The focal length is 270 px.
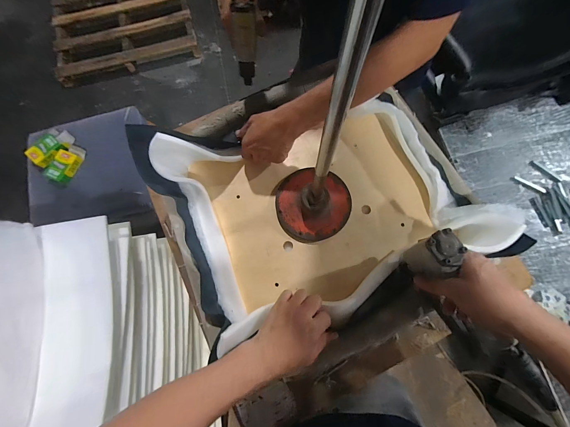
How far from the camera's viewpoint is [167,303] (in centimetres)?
93.6

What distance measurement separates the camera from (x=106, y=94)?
189.7cm

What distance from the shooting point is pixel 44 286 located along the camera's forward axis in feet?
2.083

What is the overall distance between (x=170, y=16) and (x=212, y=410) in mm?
2378

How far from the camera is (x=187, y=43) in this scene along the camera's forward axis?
1.914 m

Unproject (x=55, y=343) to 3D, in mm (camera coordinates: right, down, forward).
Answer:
(-514, 292, 610)

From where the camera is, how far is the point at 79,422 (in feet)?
1.815

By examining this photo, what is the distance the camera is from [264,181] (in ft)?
1.834

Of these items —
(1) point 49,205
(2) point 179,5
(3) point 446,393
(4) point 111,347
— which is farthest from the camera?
(2) point 179,5

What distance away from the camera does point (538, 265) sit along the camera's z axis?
2.696 ft

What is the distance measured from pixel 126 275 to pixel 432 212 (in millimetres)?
750

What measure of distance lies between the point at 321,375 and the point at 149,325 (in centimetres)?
57.5

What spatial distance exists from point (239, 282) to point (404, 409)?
390 millimetres

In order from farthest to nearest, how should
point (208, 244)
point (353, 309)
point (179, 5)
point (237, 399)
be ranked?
1. point (179, 5)
2. point (208, 244)
3. point (353, 309)
4. point (237, 399)

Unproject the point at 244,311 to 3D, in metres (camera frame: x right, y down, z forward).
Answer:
(-0.075, 0.180, 0.499)

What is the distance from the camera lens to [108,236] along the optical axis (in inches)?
26.68

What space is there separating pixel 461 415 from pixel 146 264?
137.9 centimetres

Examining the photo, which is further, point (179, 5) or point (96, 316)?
point (179, 5)

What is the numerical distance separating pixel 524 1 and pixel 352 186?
3.073 ft

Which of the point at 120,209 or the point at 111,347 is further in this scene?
the point at 120,209

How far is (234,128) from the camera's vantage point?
0.587 meters

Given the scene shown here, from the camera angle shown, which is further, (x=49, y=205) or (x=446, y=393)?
(x=446, y=393)

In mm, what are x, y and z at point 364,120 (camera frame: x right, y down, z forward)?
(176, -206, 599)
